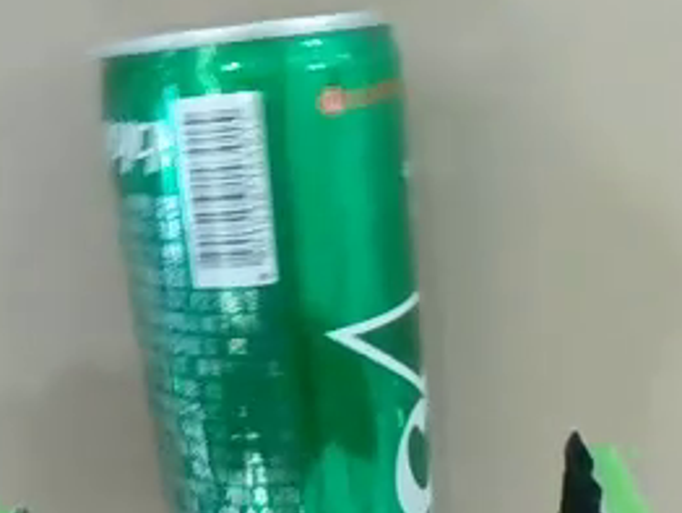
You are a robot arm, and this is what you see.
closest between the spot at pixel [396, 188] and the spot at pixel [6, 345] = the spot at pixel [396, 188]
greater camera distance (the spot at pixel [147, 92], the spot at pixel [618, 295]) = the spot at pixel [618, 295]
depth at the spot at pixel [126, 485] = 20.6 cm
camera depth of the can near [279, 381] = 15.2 cm
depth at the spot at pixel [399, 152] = 15.9 cm
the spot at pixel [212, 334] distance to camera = 15.1 cm
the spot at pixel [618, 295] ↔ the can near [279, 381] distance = 9.3 cm
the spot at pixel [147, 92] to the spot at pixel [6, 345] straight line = 8.0 cm
